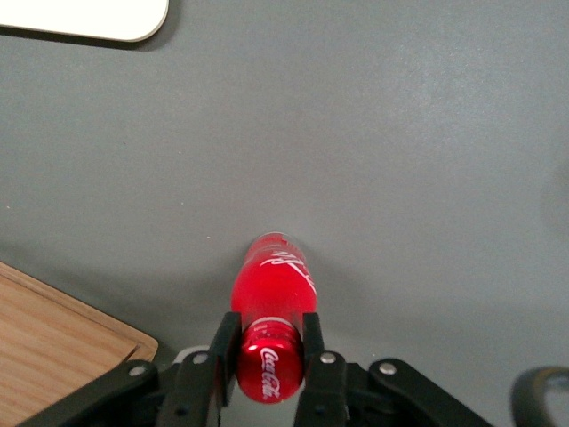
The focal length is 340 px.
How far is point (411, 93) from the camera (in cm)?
29.9
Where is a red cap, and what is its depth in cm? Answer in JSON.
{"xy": [269, 362], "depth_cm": 12.6}
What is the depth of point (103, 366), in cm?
25.7
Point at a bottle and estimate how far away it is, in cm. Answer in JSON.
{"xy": [273, 289], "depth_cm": 17.5}
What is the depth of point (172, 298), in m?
0.319
